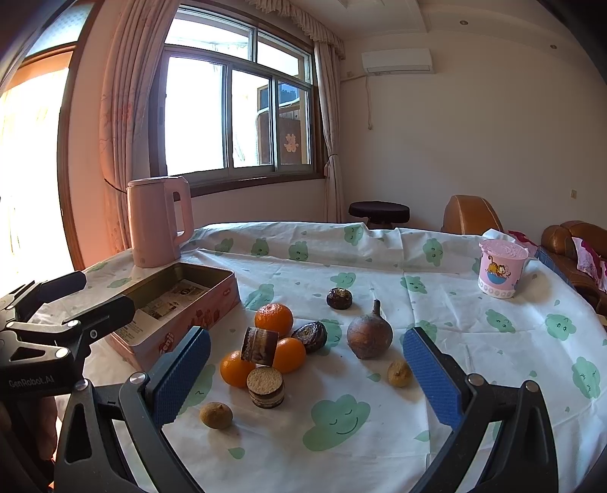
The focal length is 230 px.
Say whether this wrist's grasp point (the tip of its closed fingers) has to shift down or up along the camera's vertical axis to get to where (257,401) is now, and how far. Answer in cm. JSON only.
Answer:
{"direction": "down", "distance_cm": 8.5}

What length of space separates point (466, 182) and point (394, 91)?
4.090ft

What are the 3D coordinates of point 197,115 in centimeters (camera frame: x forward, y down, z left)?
(120.3, -96.7, 72.3)

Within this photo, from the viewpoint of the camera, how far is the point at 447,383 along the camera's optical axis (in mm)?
64

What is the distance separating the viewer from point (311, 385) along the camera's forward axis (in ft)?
0.662

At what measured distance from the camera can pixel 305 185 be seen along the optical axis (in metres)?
2.169

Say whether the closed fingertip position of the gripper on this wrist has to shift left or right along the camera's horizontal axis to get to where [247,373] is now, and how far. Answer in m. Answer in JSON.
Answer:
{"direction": "left", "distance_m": 0.055}

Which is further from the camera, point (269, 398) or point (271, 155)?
point (271, 155)

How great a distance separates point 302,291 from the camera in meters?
0.374

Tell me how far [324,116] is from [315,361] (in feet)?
7.986

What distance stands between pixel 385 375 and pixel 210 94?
5.911 feet

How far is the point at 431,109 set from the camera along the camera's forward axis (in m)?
1.775

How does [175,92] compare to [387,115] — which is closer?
[175,92]

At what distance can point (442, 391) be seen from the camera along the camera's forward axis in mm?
66

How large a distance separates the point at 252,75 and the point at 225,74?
0.328m

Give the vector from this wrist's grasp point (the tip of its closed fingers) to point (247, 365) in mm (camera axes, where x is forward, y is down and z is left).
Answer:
(66, 60, 55)

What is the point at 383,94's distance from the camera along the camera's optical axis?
1.986 m

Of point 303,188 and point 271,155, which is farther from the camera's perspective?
point 303,188

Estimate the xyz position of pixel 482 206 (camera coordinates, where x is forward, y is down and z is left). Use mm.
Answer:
(1098, -335, -1077)

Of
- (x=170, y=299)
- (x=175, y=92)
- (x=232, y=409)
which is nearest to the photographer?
(x=232, y=409)

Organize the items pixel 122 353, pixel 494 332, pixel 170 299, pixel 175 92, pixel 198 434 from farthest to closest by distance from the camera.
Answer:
pixel 175 92
pixel 170 299
pixel 494 332
pixel 122 353
pixel 198 434

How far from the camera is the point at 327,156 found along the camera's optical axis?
232.5 cm

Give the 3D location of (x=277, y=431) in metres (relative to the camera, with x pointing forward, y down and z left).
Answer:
(0.154, 0.140, 0.024)

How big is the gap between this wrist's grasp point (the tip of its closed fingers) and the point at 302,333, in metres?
0.129

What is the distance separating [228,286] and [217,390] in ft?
0.525

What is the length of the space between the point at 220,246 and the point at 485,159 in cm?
249.0

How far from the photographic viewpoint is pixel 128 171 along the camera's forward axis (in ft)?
2.616
